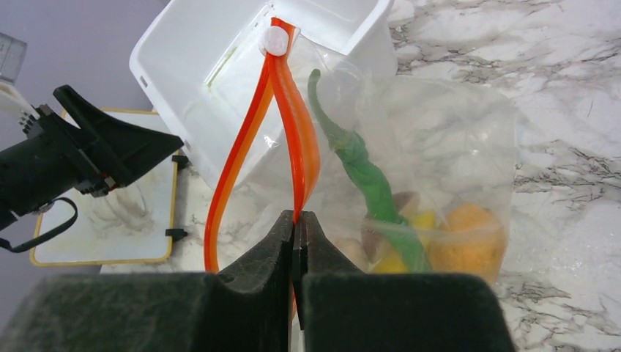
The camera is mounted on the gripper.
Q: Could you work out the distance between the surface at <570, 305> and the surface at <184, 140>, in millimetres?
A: 476mm
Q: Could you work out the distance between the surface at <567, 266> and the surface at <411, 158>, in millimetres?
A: 199mm
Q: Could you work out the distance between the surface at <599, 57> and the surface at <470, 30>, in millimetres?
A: 149mm
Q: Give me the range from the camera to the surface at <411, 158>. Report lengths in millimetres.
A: 416mm
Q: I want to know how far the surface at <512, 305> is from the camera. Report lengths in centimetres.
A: 32.7cm
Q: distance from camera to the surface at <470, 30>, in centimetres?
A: 43.5cm
